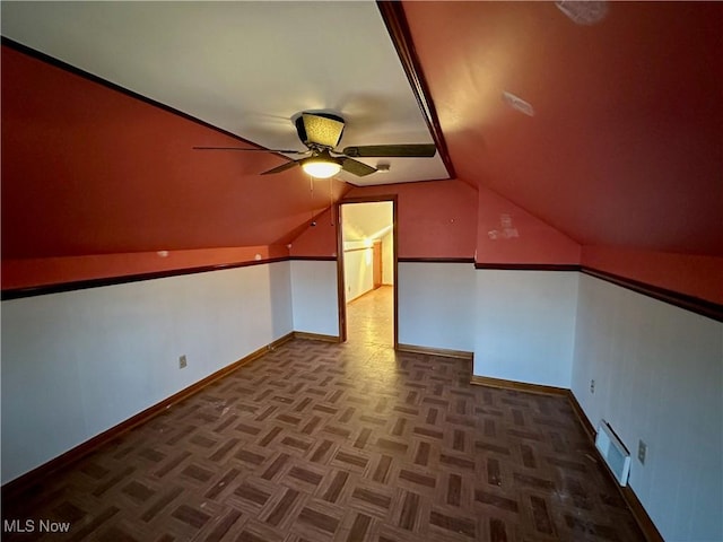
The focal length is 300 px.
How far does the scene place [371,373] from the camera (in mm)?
3188

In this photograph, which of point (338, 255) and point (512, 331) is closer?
point (512, 331)

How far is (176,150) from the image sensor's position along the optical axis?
1735 millimetres

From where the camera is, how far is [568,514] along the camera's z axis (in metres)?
1.55

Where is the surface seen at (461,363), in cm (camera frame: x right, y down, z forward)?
(114, 105, 342)

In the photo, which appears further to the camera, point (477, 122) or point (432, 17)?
point (477, 122)

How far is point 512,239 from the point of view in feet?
8.96

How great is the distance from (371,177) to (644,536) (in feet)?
10.4

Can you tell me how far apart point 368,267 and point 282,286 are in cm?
380

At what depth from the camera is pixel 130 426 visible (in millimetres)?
2291

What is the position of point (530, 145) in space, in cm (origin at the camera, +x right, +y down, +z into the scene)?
(76, -57, 134)

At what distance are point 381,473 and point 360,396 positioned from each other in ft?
2.96

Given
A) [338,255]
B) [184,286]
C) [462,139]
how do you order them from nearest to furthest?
1. [462,139]
2. [184,286]
3. [338,255]

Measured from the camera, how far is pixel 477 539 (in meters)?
1.44

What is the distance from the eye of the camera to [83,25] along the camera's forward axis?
954mm

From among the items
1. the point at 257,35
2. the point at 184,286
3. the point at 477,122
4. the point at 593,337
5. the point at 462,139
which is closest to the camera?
the point at 257,35

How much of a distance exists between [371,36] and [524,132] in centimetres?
73

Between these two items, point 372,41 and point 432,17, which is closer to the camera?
point 432,17

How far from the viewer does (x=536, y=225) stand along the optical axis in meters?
2.65

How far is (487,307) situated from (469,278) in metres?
0.60

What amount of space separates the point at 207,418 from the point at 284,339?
173cm

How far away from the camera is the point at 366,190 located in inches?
147

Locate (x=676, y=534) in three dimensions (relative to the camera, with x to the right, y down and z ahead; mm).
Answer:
(1314, 1101, 1248)
